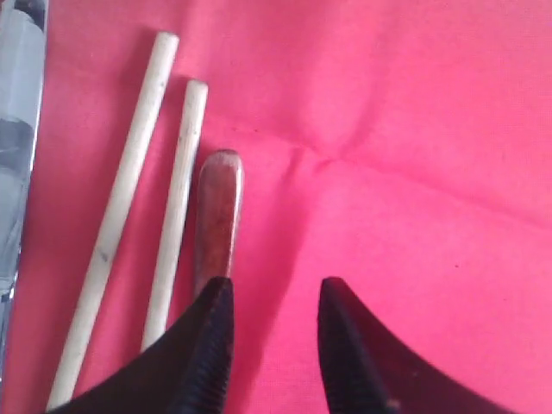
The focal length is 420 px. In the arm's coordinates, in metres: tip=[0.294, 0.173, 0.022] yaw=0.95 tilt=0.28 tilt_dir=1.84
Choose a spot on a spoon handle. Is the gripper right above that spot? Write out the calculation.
Spoon handle: pixel (217, 216)
Where the gripper would land: (259, 270)
Error right in the image ≈ -0.015 m
Error up in the image ≈ 0.021 m
Image right, in the arm's axes = (cos(yaw), sin(yaw)) = (cos(0.95), sin(0.95)) = (0.582, 0.813)
Image up, in the arm's axes = (-sin(yaw), cos(yaw)) = (-0.813, 0.582)
Move = error right × image right + error up × image up = -0.015 × (0.582, 0.813) + 0.021 × (-0.813, 0.582) = (-0.026, 0.000) m
Target = tip + move = (0.294, 0.173) + (-0.026, 0.000) = (0.268, 0.173) m
Length of the move = √((-0.026)² + 0.000²) = 0.026 m
Lined up (within 0.02 m)? 0.026 ≥ 0.02, so no
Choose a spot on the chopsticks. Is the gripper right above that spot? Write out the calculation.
Chopsticks: pixel (177, 198)
Where the gripper would land: (259, 270)
Error right in the image ≈ -0.029 m
Error up in the image ≈ 0.026 m
Image right, in the arm's axes = (cos(yaw), sin(yaw)) = (cos(0.95), sin(0.95)) = (0.582, 0.813)
Image up, in the arm's axes = (-sin(yaw), cos(yaw)) = (-0.813, 0.582)
Move = error right × image right + error up × image up = -0.029 × (0.582, 0.813) + 0.026 × (-0.813, 0.582) = (-0.038, -0.008) m
Target = tip + move = (0.294, 0.173) + (-0.038, -0.008) = (0.256, 0.165) m
Length of the move = √((-0.038)² + (-0.008)²) = 0.039 m
Lined up (within 0.02 m)? 0.039 ≥ 0.02, so no
